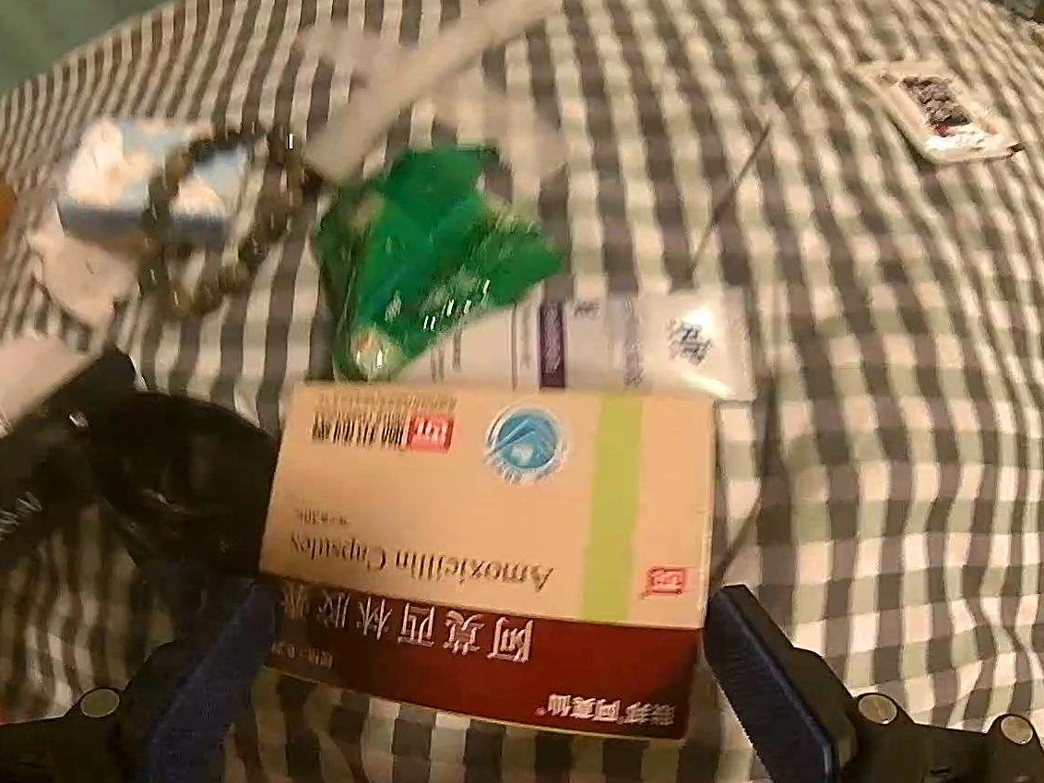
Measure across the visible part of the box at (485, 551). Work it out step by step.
Actual span ≈ 7.1 cm
Edge pixels: (475, 716), (496, 389)
Apparent span = √((496 - 475)² + (716 - 389)²) = 328 px
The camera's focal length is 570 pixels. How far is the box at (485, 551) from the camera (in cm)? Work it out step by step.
Distance from the camera = focal length × actual span / apparent span = 570 × 7.1 / 328 = 12.3 cm
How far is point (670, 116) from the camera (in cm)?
17.3
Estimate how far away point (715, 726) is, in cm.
11.7
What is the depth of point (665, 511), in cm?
11.1
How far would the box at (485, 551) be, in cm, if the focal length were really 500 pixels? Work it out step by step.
Distance from the camera = focal length × actual span / apparent span = 500 × 7.1 / 328 = 10.8 cm
